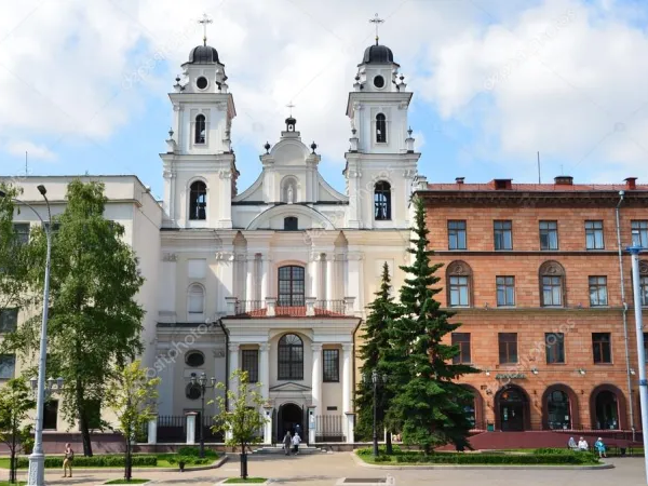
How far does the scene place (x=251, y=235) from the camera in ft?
169

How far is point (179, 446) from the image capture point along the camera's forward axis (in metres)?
40.0

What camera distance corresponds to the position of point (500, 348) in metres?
44.3

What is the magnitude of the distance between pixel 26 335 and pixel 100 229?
6.32 meters

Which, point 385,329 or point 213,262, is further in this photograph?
point 213,262

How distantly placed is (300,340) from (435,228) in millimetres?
10601

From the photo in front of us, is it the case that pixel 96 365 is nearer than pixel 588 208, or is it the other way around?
pixel 96 365

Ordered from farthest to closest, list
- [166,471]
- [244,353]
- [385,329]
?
[244,353]
[385,329]
[166,471]

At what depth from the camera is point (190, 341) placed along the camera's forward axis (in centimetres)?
5029

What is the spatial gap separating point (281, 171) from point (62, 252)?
65.8 feet

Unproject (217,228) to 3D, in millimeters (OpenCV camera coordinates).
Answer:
(-7116, -976, 51942)

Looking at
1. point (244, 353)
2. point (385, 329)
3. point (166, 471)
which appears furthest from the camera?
point (244, 353)

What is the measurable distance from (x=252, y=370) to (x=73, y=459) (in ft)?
52.6

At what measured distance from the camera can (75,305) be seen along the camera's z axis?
3608cm

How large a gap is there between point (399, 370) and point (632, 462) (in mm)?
11113

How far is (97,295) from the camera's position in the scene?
35.8 meters

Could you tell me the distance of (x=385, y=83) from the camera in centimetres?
5471

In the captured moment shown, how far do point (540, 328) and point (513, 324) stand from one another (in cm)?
155

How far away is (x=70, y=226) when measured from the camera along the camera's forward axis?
36.1 m

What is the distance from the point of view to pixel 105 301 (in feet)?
119

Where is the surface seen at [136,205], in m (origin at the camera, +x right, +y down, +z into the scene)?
(-10.86, -2.16, 44.90)

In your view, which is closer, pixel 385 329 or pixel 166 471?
pixel 166 471

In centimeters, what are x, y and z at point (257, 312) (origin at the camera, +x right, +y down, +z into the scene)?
(-403, 422, 4709)
